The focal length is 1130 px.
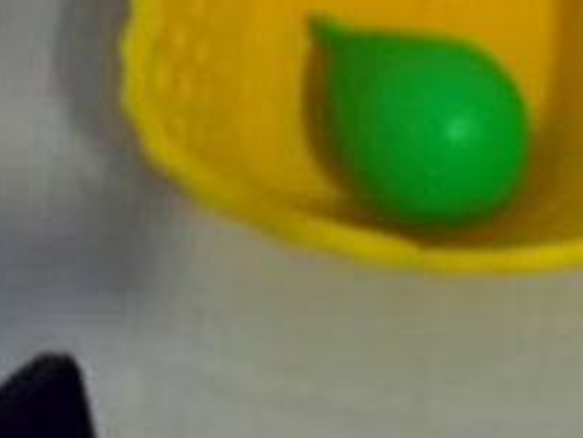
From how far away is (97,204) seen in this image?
0.43 metres

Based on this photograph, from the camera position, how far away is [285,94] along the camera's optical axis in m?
0.43

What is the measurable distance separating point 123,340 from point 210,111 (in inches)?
3.90

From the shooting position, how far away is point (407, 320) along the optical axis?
17.00 inches

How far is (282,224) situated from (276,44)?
0.13 meters

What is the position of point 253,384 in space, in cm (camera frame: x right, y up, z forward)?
(-1.5, -6.3, 42.8)

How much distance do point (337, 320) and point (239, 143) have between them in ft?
0.25

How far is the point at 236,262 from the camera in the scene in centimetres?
43.0

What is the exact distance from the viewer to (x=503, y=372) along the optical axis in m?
0.43

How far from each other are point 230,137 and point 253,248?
0.153ft

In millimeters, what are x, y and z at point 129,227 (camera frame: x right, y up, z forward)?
(-62, -3, 430)

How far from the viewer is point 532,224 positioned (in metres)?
0.39

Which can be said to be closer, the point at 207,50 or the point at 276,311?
the point at 207,50

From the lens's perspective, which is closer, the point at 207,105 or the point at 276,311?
the point at 207,105

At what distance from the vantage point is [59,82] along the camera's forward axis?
16.96 inches

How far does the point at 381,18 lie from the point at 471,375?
14.4 centimetres

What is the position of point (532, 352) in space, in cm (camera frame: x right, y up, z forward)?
(9.4, -5.3, 43.2)

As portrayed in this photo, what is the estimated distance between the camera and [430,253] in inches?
12.31

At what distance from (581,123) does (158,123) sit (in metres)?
0.18

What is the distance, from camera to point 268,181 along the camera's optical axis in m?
0.42
